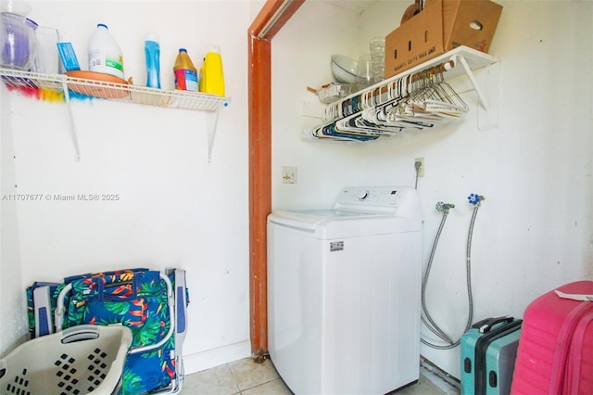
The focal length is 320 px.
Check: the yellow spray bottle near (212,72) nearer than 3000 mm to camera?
yes

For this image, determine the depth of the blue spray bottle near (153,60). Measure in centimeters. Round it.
170 cm

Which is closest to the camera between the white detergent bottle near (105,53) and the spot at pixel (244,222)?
the white detergent bottle near (105,53)

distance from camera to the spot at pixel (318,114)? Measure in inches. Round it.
91 in

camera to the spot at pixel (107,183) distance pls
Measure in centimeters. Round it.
175 cm

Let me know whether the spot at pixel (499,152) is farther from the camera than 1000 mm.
yes

